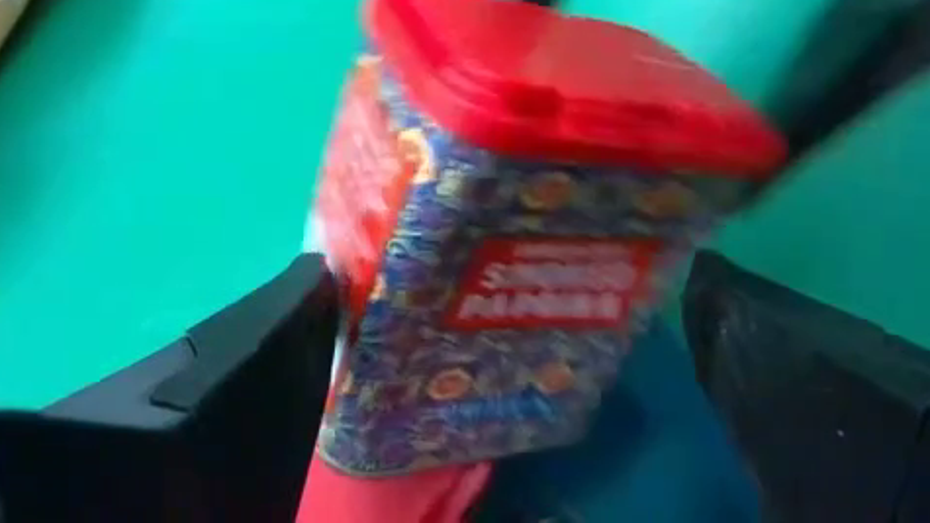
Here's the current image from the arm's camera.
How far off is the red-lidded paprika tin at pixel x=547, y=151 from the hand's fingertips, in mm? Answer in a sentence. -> The gap from the gripper tips to the red-lidded paprika tin is around 35 millimeters.
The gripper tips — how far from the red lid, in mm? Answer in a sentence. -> The separation between the fingertips and the red lid measures 40 millimeters.
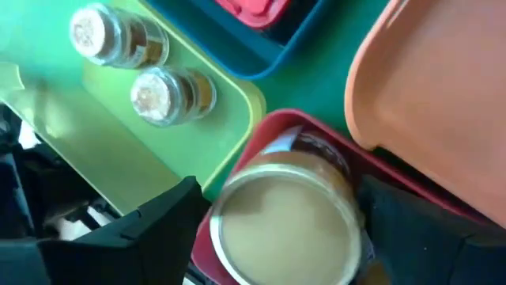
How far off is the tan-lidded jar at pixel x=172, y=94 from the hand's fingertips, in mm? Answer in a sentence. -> The gap from the gripper tips to the tan-lidded jar at pixel x=172, y=94 is around 100 millimeters.
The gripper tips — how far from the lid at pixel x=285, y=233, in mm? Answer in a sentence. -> The separation between the fingertips and the lid at pixel x=285, y=233 measures 18 millimeters.
